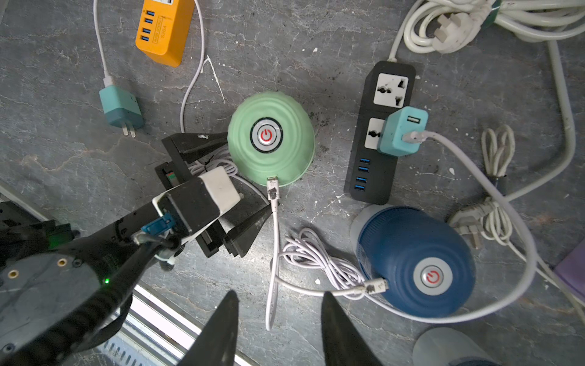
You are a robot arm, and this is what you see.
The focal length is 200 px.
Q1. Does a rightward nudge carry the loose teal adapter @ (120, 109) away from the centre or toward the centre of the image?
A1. Toward the centre

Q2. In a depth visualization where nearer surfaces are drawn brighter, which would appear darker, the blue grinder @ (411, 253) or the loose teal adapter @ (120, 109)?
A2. The loose teal adapter

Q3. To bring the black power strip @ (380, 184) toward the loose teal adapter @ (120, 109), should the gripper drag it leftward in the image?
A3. Yes

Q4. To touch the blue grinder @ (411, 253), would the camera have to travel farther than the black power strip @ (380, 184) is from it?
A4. No

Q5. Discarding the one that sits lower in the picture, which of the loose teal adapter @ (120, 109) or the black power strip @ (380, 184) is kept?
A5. The loose teal adapter

